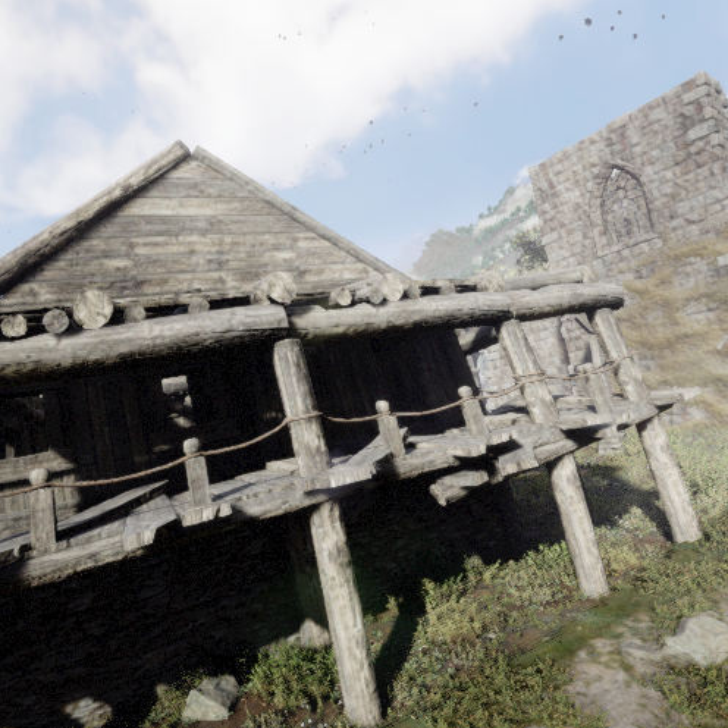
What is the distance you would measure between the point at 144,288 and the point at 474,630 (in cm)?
757

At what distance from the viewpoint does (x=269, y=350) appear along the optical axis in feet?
20.7

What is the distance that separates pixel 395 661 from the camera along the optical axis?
252 inches

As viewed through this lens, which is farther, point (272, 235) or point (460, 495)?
point (272, 235)

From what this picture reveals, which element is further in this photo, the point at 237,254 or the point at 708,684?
the point at 237,254

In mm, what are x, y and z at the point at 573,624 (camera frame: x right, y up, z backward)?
(2852, -3596, -6538)

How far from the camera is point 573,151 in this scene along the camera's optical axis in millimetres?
19322

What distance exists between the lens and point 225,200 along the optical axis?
8815mm

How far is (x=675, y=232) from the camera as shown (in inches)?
669

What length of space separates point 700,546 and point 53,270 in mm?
11718

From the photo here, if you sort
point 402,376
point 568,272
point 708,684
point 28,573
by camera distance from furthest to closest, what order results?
point 402,376
point 568,272
point 708,684
point 28,573

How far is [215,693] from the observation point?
5952mm

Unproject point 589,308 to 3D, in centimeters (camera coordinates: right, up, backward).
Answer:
(419, 101, -924)

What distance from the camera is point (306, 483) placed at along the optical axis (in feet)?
17.8

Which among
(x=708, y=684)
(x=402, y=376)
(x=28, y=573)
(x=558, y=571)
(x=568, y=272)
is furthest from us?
(x=402, y=376)

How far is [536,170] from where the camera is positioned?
2047 centimetres

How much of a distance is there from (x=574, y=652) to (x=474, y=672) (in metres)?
1.24

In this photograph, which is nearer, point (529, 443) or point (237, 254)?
point (529, 443)

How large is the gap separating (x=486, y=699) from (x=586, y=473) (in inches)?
467

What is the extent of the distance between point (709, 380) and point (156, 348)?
1785 centimetres

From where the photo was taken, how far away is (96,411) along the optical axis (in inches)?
270

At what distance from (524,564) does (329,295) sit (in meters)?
6.27

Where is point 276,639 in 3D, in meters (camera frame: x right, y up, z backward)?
(-1.38, -4.31, -7.06)
